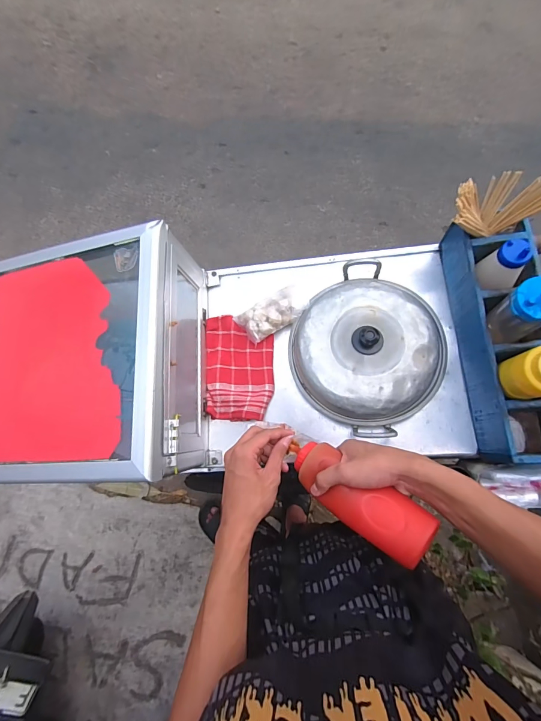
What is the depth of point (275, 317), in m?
0.653
